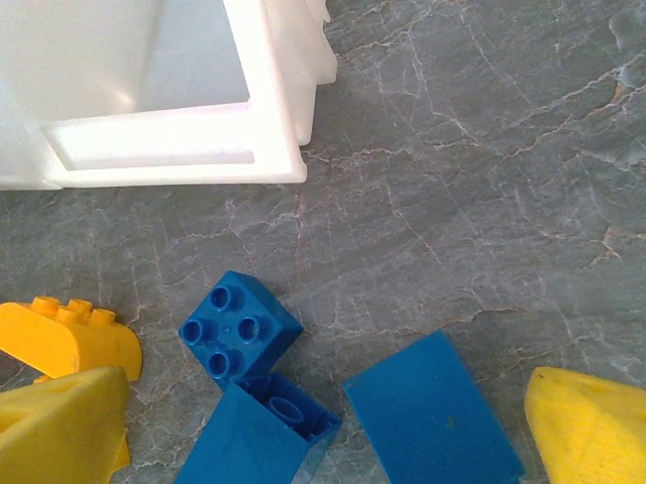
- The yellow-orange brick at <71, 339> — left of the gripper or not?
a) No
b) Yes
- b
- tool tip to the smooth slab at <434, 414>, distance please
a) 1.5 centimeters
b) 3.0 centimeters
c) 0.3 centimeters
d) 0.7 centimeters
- b
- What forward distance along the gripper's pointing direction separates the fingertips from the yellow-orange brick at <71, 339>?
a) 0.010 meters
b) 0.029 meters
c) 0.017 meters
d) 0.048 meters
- d
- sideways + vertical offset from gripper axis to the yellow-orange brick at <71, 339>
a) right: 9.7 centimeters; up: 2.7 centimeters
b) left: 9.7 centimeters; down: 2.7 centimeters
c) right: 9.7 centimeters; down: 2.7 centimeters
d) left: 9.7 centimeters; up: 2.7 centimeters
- b
